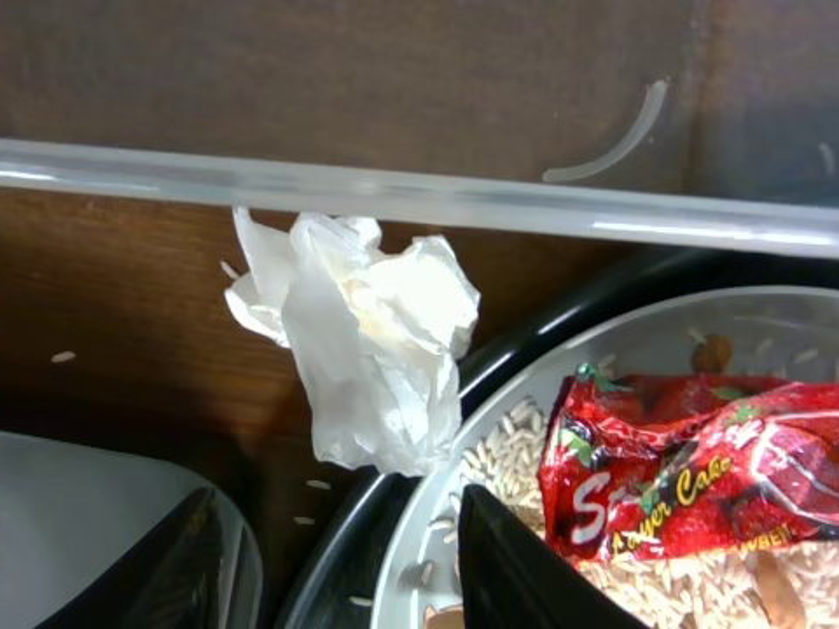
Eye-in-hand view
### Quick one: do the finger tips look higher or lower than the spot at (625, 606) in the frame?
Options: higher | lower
higher

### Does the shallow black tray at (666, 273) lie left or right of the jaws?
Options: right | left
right

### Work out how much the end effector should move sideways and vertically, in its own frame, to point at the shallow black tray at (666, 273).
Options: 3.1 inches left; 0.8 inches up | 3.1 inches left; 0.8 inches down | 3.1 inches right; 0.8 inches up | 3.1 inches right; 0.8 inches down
3.1 inches right; 0.8 inches up

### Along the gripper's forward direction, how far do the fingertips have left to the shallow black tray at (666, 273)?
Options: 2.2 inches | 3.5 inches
2.2 inches

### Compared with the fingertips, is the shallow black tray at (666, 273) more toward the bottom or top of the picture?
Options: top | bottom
top

